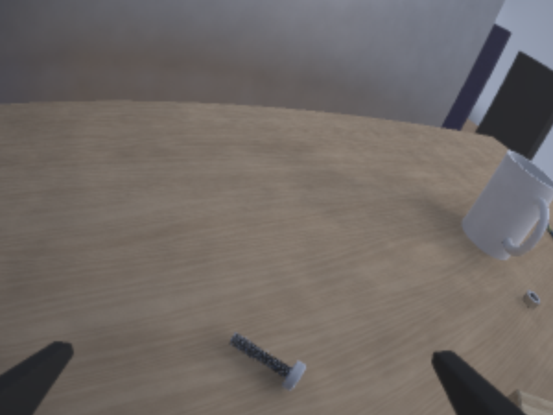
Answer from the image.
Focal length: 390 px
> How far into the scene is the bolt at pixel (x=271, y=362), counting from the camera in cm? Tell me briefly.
Approximately 17.3 centimetres.
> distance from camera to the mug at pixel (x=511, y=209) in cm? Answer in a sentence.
It's roughly 32.8 centimetres from the lens.
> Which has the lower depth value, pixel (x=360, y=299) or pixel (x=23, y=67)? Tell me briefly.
Should be pixel (x=360, y=299).
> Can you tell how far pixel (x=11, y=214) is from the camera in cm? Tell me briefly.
Approximately 19.9 centimetres.
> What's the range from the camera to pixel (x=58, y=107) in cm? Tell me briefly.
Around 31.3 centimetres.
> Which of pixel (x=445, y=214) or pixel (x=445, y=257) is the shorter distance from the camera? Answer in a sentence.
Pretty sure it's pixel (x=445, y=257).
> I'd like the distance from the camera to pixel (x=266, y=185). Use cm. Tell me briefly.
Close to 31.8 centimetres.
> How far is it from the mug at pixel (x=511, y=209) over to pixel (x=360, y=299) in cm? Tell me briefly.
Estimated: 20.2 centimetres.
